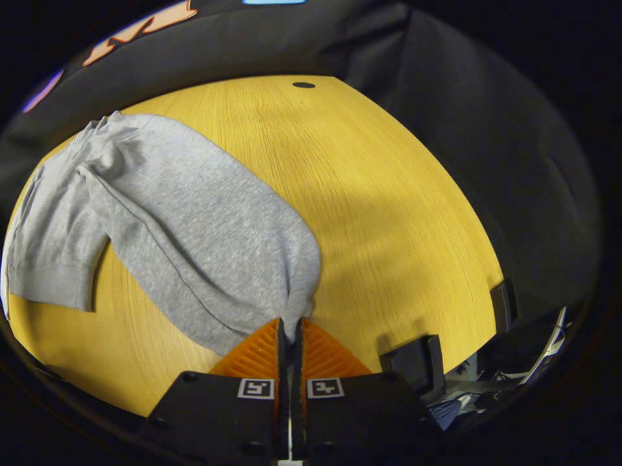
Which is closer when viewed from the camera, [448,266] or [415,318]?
[415,318]

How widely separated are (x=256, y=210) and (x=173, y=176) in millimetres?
100

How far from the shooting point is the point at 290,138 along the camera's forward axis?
22.3cm

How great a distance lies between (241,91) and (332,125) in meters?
0.23

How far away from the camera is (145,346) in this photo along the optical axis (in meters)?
0.09

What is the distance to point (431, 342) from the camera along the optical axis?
11.7 centimetres

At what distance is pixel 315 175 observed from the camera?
7.69 inches

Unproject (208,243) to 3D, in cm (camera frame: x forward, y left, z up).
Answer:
(14.2, 7.6, -0.9)

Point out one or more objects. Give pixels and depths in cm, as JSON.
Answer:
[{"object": "garment", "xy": [186, 220], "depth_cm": 14.7}]

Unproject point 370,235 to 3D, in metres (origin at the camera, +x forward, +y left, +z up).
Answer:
(0.169, -0.051, -0.003)

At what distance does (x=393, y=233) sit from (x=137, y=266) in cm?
21.8

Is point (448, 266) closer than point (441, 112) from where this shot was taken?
Yes

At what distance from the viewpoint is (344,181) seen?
19.7 cm

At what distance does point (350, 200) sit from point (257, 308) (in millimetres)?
129

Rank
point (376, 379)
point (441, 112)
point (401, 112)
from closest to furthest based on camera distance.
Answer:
point (376, 379), point (441, 112), point (401, 112)

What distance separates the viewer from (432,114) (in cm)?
41.3

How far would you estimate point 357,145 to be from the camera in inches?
9.21

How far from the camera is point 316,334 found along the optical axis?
109mm
